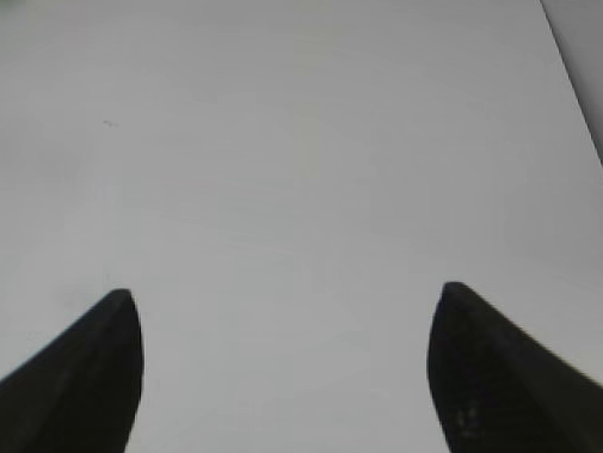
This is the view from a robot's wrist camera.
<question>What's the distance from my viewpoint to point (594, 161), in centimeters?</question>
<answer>Around 48.3 centimeters</answer>
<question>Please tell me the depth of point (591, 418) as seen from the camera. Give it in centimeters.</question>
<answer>Around 7.5 centimeters</answer>
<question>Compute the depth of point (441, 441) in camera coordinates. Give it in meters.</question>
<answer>Around 0.330 meters</answer>
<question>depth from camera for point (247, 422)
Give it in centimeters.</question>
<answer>Around 32.4 centimeters</answer>
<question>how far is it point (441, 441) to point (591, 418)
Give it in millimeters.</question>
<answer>Around 274 millimeters</answer>
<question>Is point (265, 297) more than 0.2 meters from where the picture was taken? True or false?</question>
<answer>True</answer>
